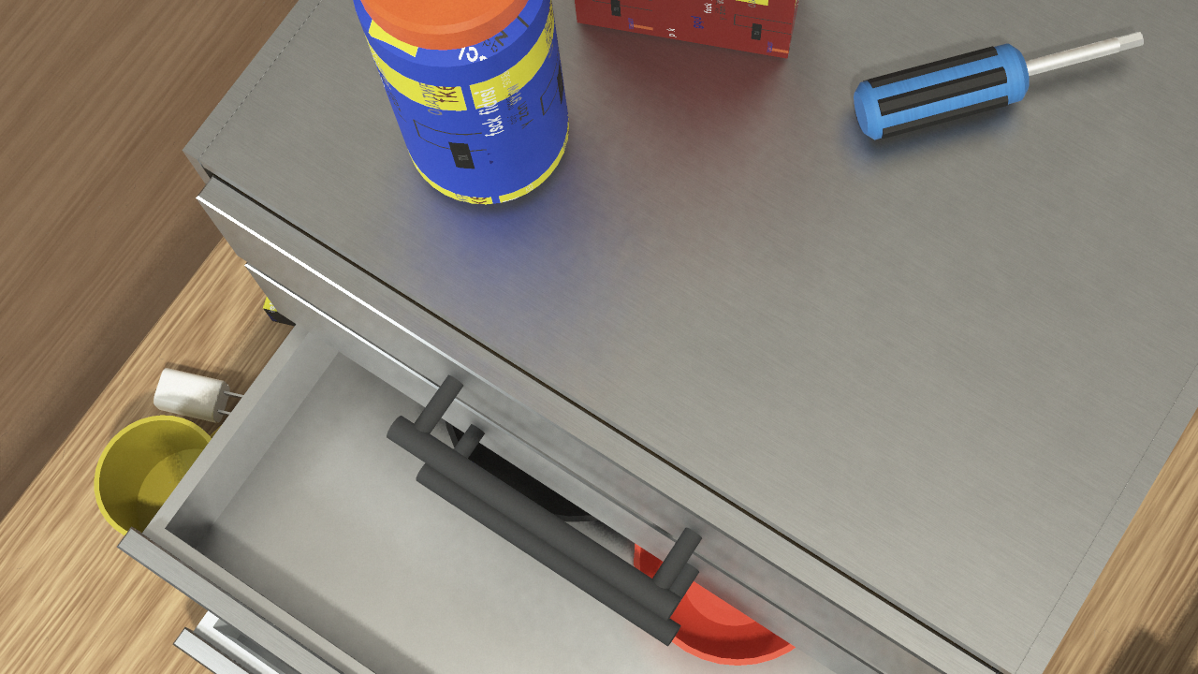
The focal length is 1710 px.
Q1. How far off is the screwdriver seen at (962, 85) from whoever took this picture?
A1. Estimated at 66.3 centimetres.

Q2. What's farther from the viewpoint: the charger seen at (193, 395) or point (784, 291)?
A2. The charger seen at (193, 395) is farther.

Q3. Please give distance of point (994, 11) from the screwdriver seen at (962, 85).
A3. About 5.4 centimetres, straight-line.

